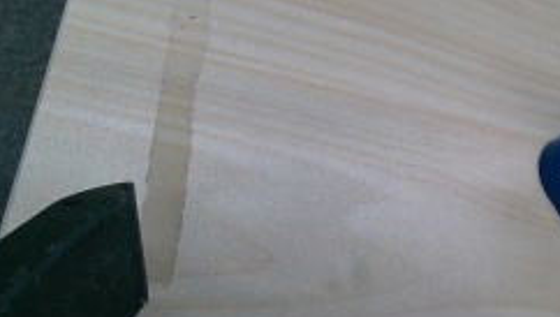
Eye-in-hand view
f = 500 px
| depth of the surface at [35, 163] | 6.1in |
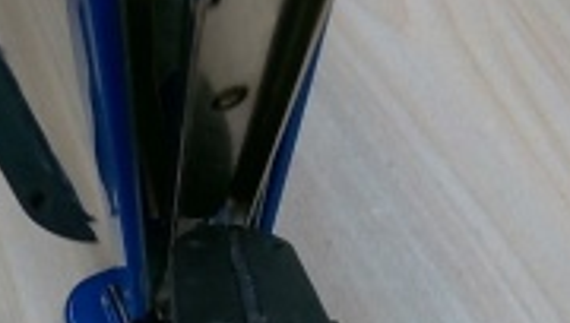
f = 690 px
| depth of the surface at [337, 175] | 7.6in |
